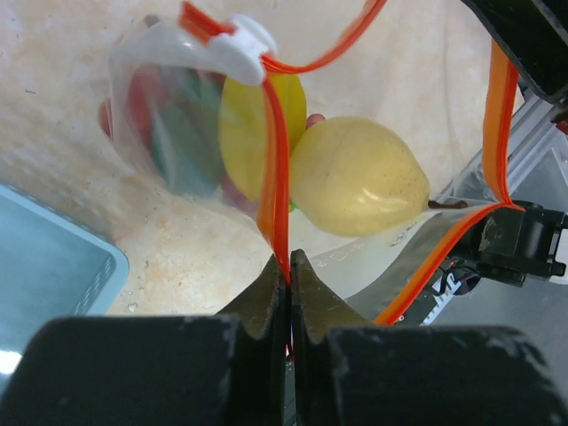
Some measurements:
Operator: Along the camera's optical axis, how much farther is the spot at pixel 216,18 than the spot at pixel 204,359 (centimeters)? No need to be exact. Write numbers in words.
Robot: Thirty-one centimetres
Operator: depth from camera for the spot at pixel 394,126
I need it in centimeters. No need to be exact. Write numbers in words.
Robot: Forty-three centimetres
Operator: Taking 10 centimetres as the threshold, is the spot at pixel 140,209 beyond it from the camera? Yes or no?
Robot: Yes
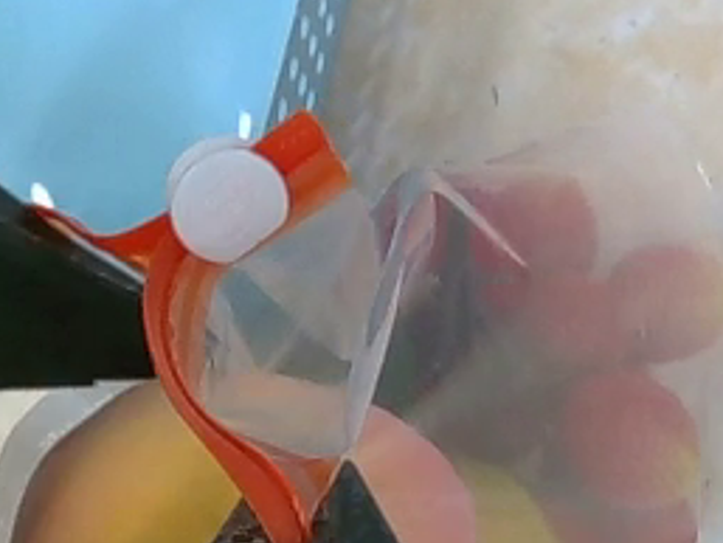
Operator: Along the camera's optical axis, how much farther is the spot at pixel 178,142 than the spot at pixel 94,294 (centimeters)? No need to be exact. Write numbers in words.
Robot: Twenty-four centimetres
Operator: depth from camera for the spot at pixel 265,471
I need it in centimeters. No need to be exact. Write numbers in words.
Robot: Thirteen centimetres
Operator: Taking 19 centimetres as the threshold, is the spot at pixel 668,490 beyond it from the camera? Yes or no?
Robot: Yes
